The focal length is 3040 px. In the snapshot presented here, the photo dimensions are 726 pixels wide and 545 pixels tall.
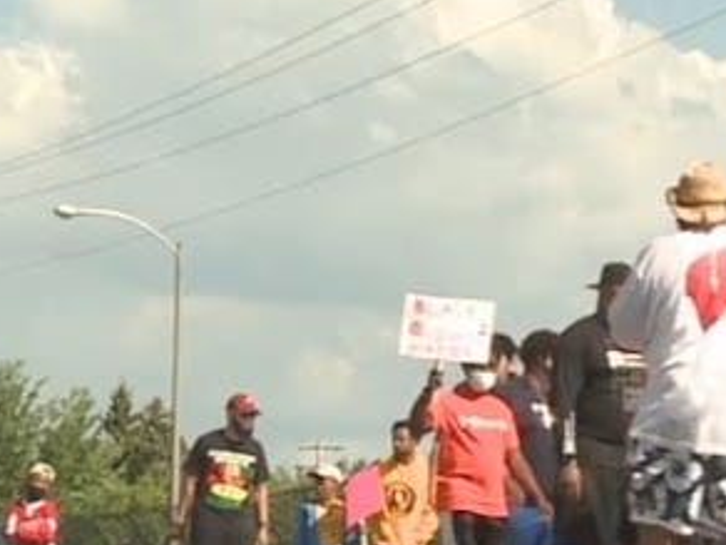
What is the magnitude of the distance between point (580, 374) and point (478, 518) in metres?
1.81

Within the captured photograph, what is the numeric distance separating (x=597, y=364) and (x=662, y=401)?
4.76 metres

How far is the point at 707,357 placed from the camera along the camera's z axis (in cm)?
1062

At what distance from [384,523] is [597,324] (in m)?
3.72

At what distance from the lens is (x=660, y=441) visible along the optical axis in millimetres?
10764

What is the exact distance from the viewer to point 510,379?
681 inches

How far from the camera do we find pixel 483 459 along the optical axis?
17034mm

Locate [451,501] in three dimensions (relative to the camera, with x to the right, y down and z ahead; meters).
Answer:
(0.49, 1.27, 16.92)

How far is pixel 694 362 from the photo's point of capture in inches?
418

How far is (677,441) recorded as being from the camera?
10.7 metres

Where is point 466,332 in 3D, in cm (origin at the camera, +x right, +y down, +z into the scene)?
(99, 57, 2917)

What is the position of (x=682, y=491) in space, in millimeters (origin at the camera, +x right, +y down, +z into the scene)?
(1131, 775, 10751)

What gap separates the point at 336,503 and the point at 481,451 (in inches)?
169

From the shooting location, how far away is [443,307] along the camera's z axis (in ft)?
95.4

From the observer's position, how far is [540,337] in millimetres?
17141

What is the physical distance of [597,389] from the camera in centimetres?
1553
